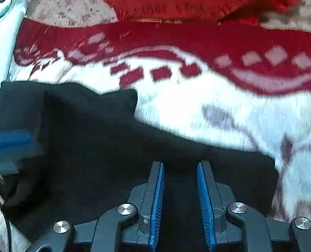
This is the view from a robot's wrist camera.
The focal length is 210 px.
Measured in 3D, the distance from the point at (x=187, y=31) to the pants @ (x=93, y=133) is 7.5 inches.
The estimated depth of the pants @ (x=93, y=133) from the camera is 5.9 inches.
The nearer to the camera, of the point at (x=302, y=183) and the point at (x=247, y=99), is the point at (x=302, y=183).
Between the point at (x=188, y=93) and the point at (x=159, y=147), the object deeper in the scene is the point at (x=188, y=93).
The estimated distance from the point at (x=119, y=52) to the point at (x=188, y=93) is 5.3 inches.
